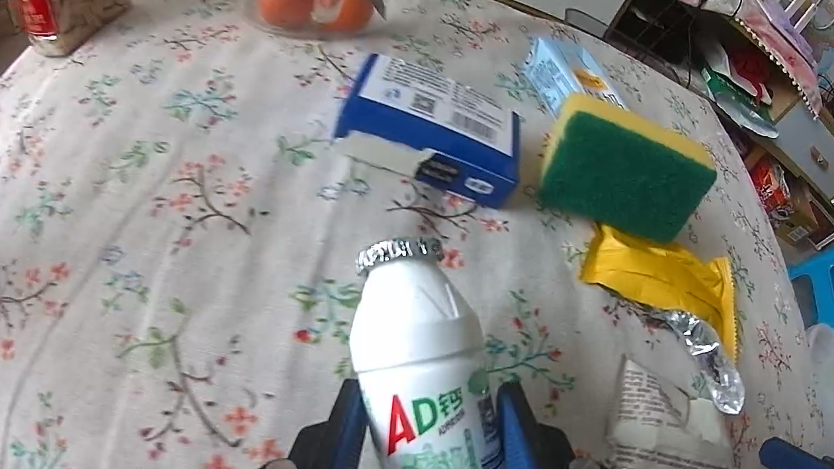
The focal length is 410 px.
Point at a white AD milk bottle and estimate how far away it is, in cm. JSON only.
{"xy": [417, 342], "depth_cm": 9.9}
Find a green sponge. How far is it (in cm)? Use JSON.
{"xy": [616, 169], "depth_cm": 18.0}
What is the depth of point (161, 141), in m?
0.17
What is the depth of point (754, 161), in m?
0.86
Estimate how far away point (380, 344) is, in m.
0.10
